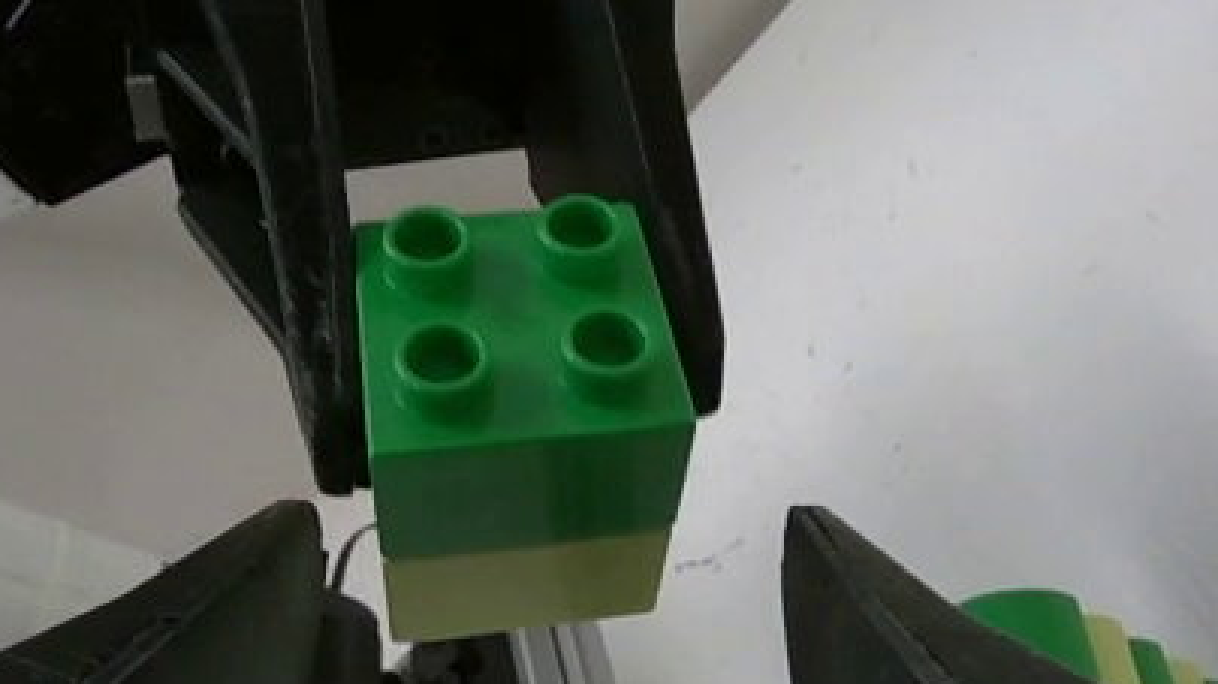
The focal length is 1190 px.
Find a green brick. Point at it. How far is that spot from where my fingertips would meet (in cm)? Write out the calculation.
Where the fingertips would meet: pixel (546, 529), depth ≈ 14.9 cm
Green brick: pixel (529, 408), depth ≈ 11.3 cm
Ahead = object depth - fingertip depth = 11.3 - 14.9 = -3.6 cm
Right of the fingertips ≈ 0.0 cm
Down from the fingertips ≈ -1.6 cm
Straight-line distance = sqrt(ahead^2 + right^2 + down^2) = sqrt((-3.6)^2 + 0.0^2 + (-1.6)^2) = 3.9 cm
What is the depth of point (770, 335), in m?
0.553
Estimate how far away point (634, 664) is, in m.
0.532
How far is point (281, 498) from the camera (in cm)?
83.9
